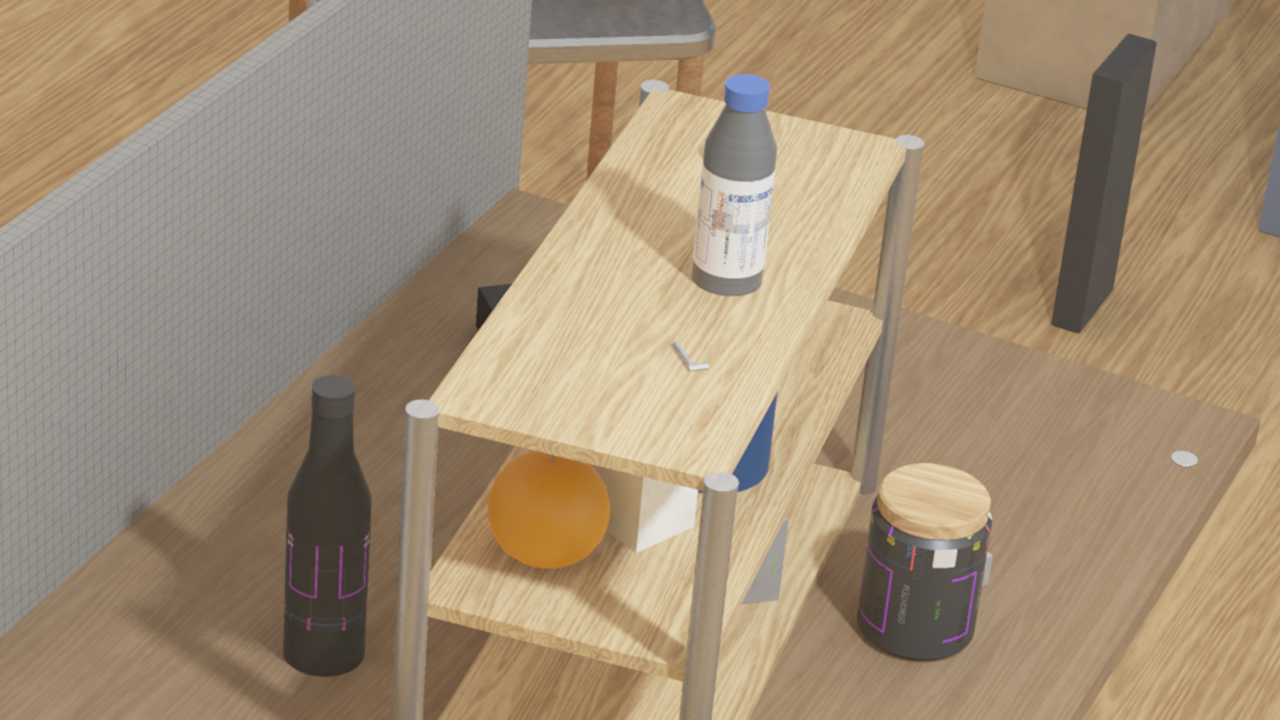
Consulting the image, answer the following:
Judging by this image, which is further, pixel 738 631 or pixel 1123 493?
pixel 1123 493

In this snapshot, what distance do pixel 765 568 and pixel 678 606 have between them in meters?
0.264

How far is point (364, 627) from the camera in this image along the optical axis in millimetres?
2470

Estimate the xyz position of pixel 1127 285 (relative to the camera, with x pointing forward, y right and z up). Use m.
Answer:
(4.255, 0.611, 0.093)

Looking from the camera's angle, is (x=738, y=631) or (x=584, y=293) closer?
(x=584, y=293)

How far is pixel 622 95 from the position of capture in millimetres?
4585

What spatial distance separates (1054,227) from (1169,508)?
165.7cm

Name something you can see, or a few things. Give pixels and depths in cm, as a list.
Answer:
- bottle [736, 192]: 230.7 cm

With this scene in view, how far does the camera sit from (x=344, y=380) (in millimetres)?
2376

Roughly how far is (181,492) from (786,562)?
0.475 metres

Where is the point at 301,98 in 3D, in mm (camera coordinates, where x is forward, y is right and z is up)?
(2661, -265, 205)

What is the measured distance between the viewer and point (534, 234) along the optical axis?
3.035 meters

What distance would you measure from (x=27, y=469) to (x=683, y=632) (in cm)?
50.9

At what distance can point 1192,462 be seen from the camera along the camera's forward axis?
9.175 ft

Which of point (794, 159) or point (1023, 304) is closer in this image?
point (794, 159)

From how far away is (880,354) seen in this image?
2.652 meters

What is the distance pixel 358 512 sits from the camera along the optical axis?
2.401 meters

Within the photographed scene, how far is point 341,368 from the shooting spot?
2821 millimetres
